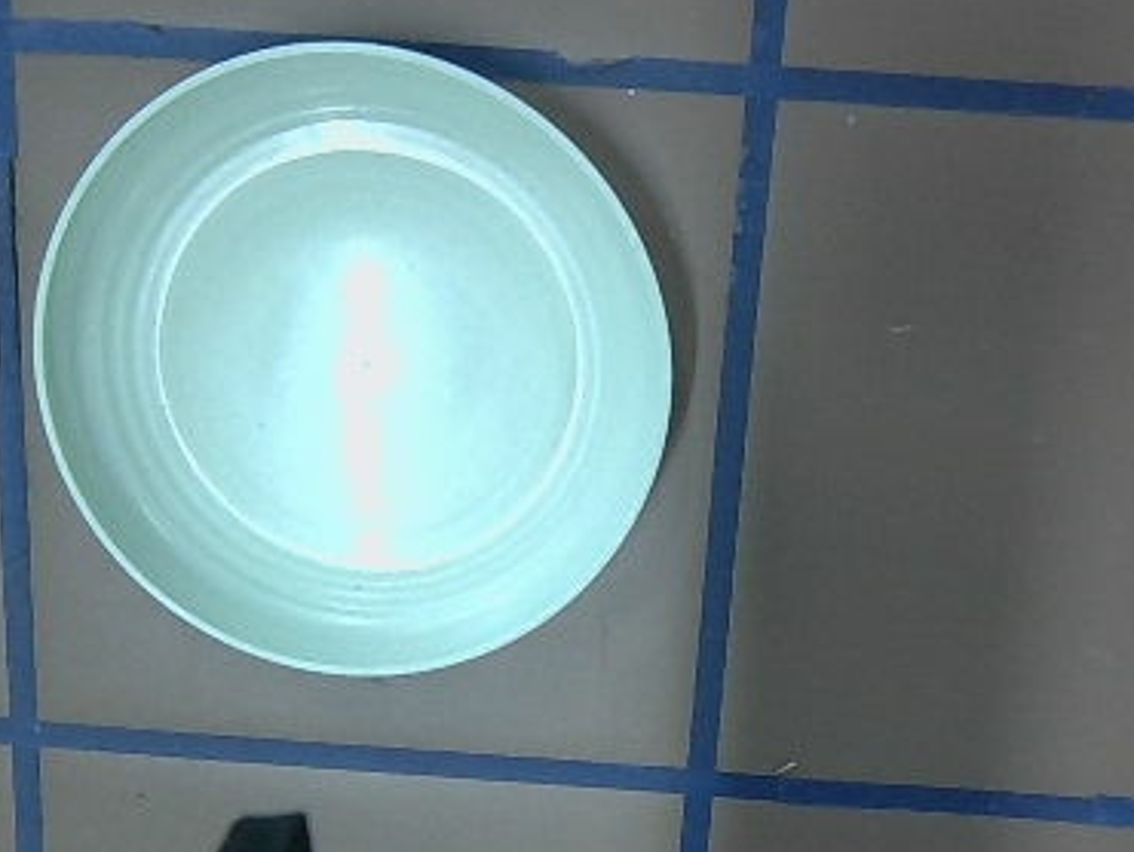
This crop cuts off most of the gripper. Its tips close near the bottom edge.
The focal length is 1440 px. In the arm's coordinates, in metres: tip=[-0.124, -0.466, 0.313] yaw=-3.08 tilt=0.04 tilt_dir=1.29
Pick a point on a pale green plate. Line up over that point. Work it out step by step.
Pale green plate: pixel (353, 344)
Spot straight below the gripper: (710, 378)
Offset right in the picture ≈ -0.113 m
Offset up in the picture ≈ 0.013 m
Picture right, in the arm's axes = (cos(yaw), sin(yaw)) = (cos(-3.08), sin(-3.08)) = (-0.998, -0.062)
Picture up, in the arm's axes = (-sin(yaw), cos(yaw)) = (0.062, -0.998)
Move = offset right × picture right + offset up × picture up = -0.113 × (-0.998, -0.062) + 0.013 × (0.062, -0.998) = (0.114, -0.006) m
Goal = tip + move = (-0.124, -0.466) + (0.114, -0.006) = (-0.010, -0.472) m
Length of the move = √(0.114² + (-0.006)²) = 0.114 m
Lined up before the move (within 0.02 m)? 0.114 ≥ 0.02, so no
